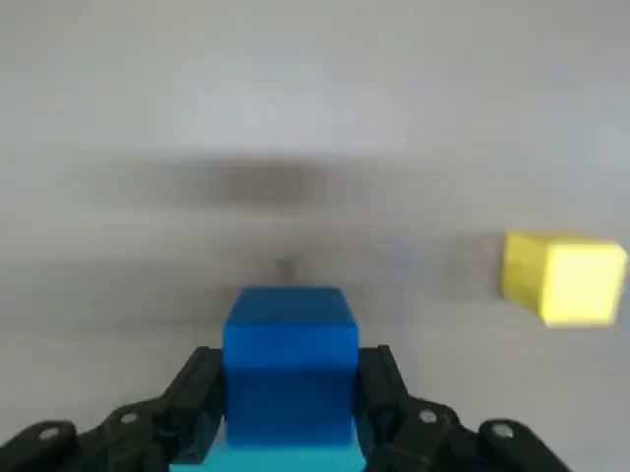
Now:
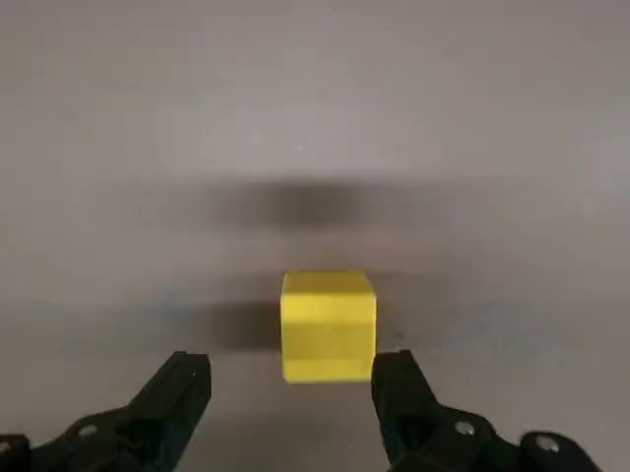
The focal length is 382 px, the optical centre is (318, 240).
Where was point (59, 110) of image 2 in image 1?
[335, 76]
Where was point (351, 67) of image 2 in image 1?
[595, 51]
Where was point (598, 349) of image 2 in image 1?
out of view
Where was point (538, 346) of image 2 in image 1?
out of view
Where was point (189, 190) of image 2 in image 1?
[440, 157]
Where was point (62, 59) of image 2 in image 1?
[345, 27]
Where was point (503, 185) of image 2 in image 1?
out of view
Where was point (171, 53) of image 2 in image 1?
[444, 28]
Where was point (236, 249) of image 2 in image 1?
[472, 213]
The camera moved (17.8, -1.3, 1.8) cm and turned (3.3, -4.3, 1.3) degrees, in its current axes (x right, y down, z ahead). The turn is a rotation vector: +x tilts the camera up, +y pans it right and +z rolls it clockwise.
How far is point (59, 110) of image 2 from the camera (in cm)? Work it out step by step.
Same point in image 1: (335, 76)
Lens distortion: small
With the camera's turn undone = (335, 76) rotated by (-3.3, 4.3, -1.3) degrees = (360, 100)
Parallax in x = 360 - 59 = 301 px
Pixels from centre = 360 - 318 = 42 px
Depth = (focal length * move right - pixels from centre * move ahead) / parallax = (382 * 17.8 - 42 * 1.8) / 301 = (6799.6 - 75.6) / 301 = 6724 / 301 = 22.3 cm
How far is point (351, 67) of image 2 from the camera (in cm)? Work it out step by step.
Same point in image 1: (595, 51)
Lens distortion: small
With the camera's turn undone = (595, 51) rotated by (-3.3, 4.3, -1.3) degrees = (628, 61)
Parallax in x = 628 - 351 = 277 px
Pixels from centre = 628 - 318 = 310 px
Depth = (focal length * move right - pixels from centre * move ahead) / parallax = (382 * 17.8 - 310 * 1.8) / 277 = (6799.6 - 558) / 277 = 6241.6 / 277 = 22.5 cm
